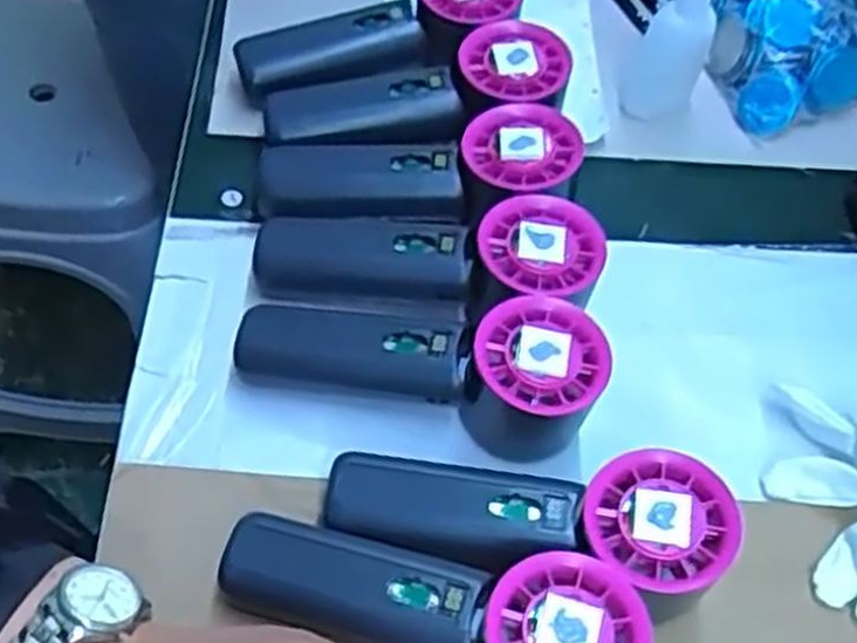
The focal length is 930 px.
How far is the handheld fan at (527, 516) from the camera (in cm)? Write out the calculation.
Endpoints: (325, 526), (743, 526)
Physical size ≈ 16.6 cm
Size in the image = 743 - 325 = 418 px
Distance from the camera = focal length · physical size / size in the image = 930 · 16.6 / 418 = 36.9 cm
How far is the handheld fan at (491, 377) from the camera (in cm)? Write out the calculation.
Endpoints: (239, 370), (611, 370)
Physical size ≈ 16.4 cm
Size in the image = 611 - 239 = 372 px
Distance from the camera = focal length · physical size / size in the image = 930 · 16.4 / 372 = 41.0 cm
